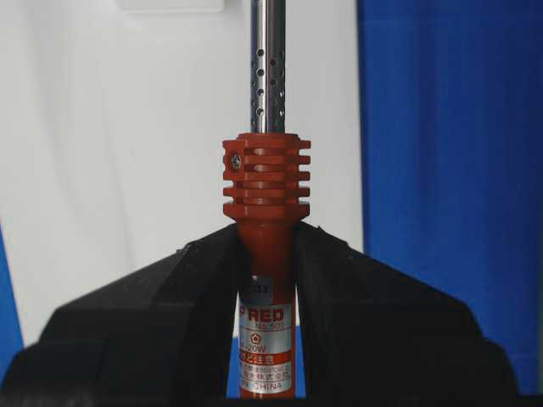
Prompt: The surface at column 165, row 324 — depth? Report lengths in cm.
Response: ~7.8 centimetres

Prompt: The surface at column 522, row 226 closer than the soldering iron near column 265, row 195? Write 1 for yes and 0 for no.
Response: 0

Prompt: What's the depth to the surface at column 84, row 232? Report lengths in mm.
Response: ~328 millimetres

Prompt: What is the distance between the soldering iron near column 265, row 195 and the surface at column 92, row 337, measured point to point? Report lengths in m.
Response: ~0.076 metres

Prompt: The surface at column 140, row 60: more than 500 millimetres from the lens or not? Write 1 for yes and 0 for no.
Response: 0

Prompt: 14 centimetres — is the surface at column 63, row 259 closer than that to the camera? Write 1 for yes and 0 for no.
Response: 0

